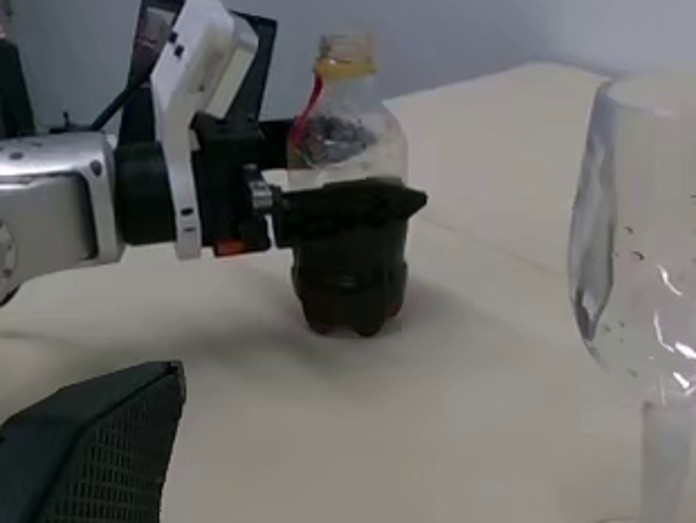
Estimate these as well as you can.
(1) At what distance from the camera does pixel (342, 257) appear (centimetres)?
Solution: 45.0 centimetres
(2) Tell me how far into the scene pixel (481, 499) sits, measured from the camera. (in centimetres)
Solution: 35.5 centimetres
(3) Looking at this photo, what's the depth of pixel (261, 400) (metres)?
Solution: 0.421 metres
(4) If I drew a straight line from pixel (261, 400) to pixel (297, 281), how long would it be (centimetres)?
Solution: 7.5 centimetres
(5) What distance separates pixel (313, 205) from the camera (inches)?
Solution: 17.2 inches
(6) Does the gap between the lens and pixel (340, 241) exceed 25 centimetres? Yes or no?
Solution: Yes
